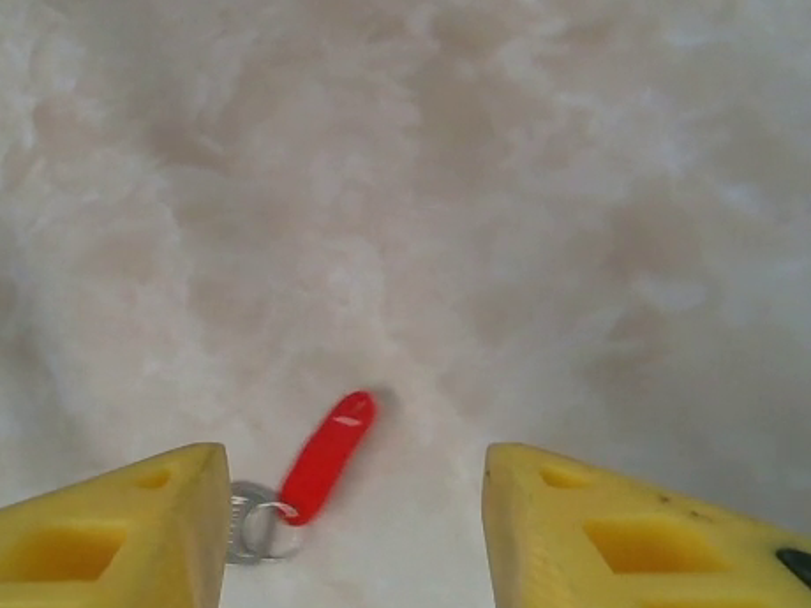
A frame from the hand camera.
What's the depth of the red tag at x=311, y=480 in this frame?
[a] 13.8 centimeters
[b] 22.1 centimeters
b
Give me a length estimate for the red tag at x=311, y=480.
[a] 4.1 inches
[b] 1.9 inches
b
